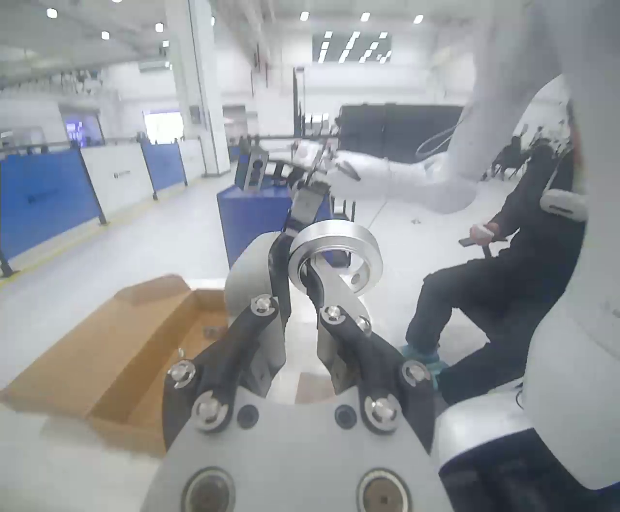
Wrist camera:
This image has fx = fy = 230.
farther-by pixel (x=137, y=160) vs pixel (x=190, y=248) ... 1.4 metres
